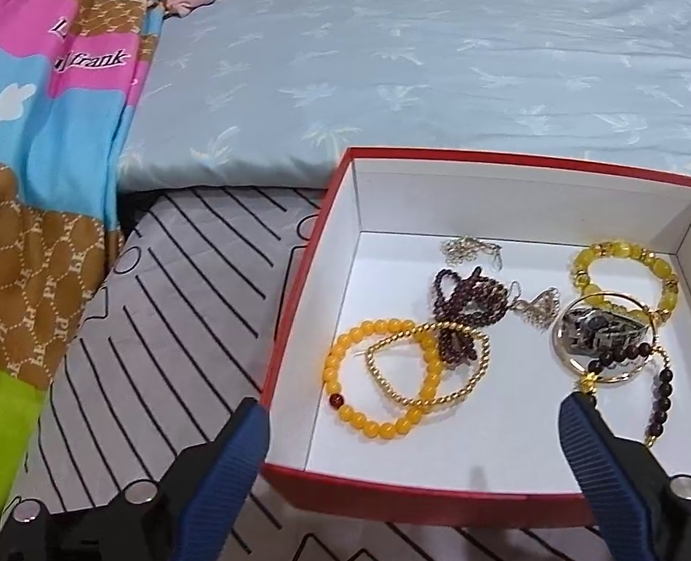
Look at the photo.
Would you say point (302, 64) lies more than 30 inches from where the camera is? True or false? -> false
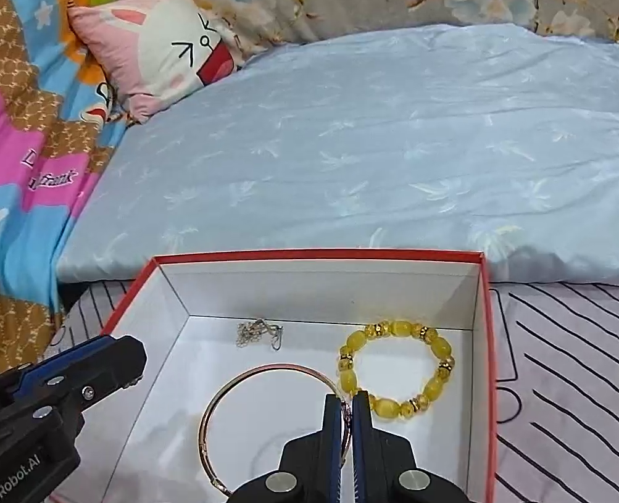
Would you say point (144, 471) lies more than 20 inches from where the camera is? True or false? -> false
